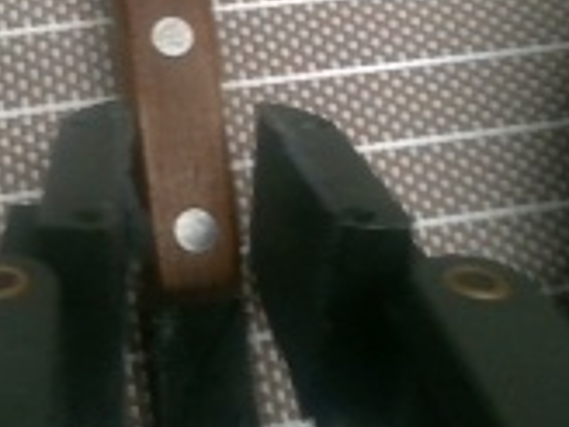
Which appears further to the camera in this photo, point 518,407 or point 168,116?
point 168,116

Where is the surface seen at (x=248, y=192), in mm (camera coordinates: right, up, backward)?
(-5, 3, -103)

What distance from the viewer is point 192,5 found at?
0.318ft

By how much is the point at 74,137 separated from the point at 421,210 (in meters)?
0.06

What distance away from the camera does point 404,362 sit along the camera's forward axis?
7.6cm

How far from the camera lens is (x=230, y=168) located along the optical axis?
0.316 ft

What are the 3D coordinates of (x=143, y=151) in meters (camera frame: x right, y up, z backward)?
(-0.018, 0.008, -0.093)

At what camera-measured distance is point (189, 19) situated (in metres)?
0.10

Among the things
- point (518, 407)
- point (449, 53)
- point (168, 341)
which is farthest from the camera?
point (449, 53)

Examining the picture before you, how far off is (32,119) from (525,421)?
7.8 cm

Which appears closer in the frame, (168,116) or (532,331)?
(532,331)

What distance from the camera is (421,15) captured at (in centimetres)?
12.9

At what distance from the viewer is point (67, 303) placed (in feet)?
0.24

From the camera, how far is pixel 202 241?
3.68 inches

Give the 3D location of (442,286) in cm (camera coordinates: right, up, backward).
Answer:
(1.4, -0.7, -7.6)

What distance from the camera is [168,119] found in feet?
0.31

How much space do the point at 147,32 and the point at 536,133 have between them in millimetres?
67

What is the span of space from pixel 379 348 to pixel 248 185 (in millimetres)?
31

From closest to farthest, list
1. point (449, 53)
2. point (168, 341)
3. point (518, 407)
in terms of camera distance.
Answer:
point (518, 407), point (168, 341), point (449, 53)

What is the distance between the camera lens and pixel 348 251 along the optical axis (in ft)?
0.25

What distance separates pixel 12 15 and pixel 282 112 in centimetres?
4.8

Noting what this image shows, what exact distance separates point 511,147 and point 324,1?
0.122 feet
